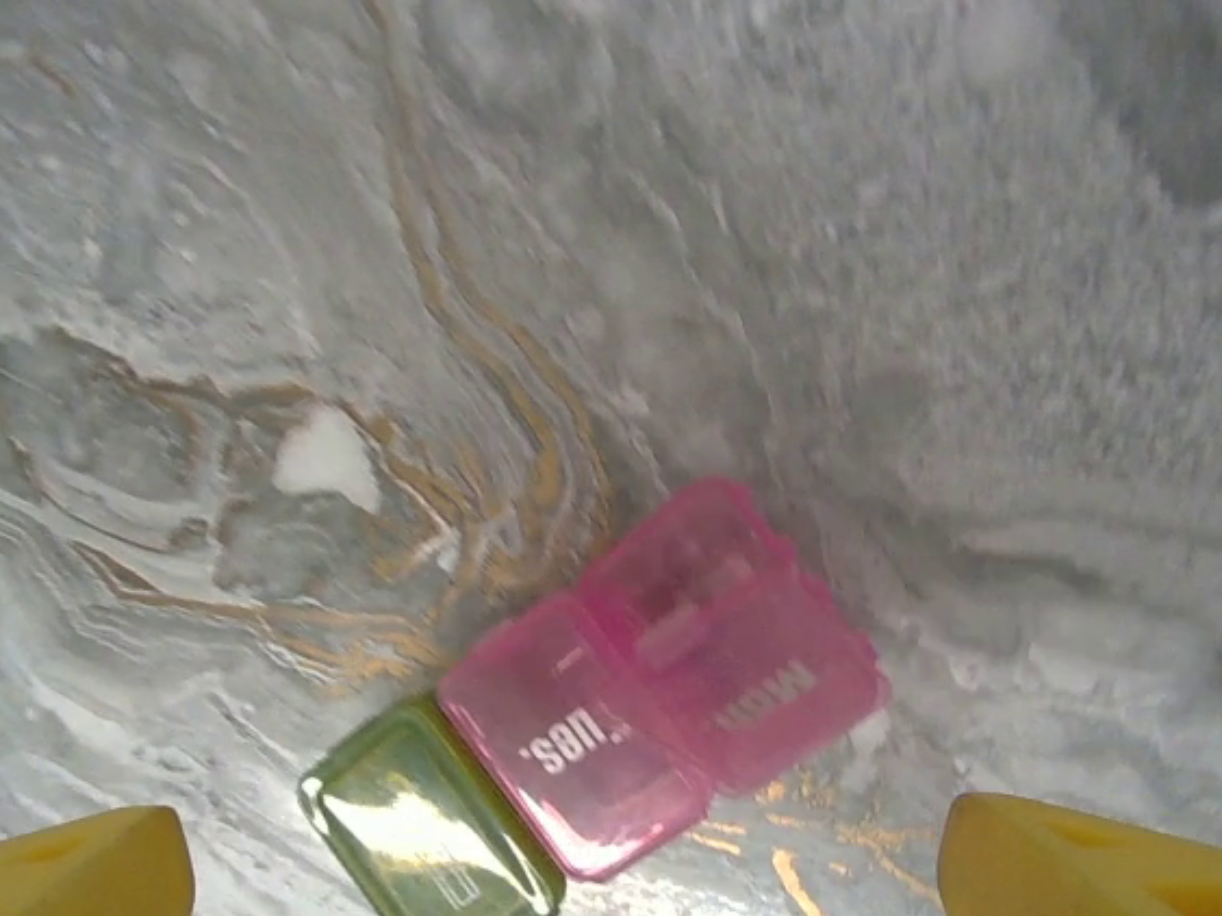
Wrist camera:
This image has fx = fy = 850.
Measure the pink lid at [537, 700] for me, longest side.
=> ~4.0 centimeters.
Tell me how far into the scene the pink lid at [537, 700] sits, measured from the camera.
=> ~12.7 centimeters.
